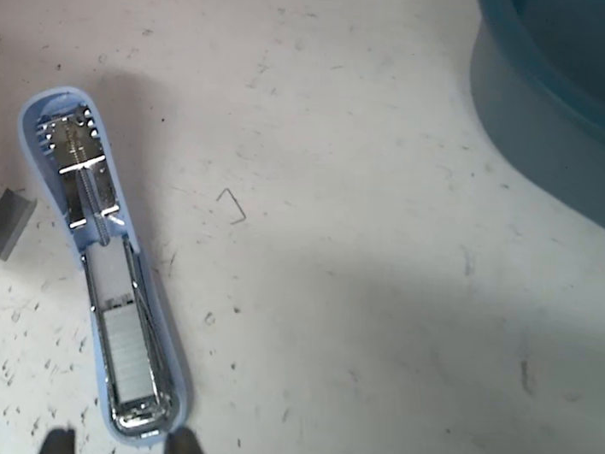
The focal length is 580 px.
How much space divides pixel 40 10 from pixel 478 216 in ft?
0.617

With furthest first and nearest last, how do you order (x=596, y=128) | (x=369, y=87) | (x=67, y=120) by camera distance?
(x=369, y=87)
(x=67, y=120)
(x=596, y=128)

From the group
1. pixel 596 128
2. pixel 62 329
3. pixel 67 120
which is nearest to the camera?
pixel 596 128

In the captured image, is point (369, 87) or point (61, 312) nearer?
point (61, 312)

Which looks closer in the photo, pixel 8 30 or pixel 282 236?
pixel 282 236

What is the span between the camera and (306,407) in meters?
0.194

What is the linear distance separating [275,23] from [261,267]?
0.296 feet

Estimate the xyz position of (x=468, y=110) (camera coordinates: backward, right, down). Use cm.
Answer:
(-21.8, 5.2, -3.8)

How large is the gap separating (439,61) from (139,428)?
154mm

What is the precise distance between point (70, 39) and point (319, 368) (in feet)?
0.507

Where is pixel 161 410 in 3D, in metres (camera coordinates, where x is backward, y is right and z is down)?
(-0.180, -0.044, 0.052)

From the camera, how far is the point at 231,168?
0.696 ft

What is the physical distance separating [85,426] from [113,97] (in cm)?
11.4

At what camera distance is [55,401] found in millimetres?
192

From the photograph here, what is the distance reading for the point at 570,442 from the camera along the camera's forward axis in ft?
0.638

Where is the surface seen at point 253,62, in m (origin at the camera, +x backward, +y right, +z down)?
(-0.223, -0.019, -0.059)

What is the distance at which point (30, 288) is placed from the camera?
201 mm

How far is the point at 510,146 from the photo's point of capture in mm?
198

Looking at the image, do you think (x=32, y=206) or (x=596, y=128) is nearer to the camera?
(x=596, y=128)

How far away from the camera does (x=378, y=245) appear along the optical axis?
0.206m

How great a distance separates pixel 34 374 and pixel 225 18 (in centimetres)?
14.7

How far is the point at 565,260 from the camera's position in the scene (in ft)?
0.676

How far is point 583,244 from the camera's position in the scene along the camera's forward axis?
207 millimetres
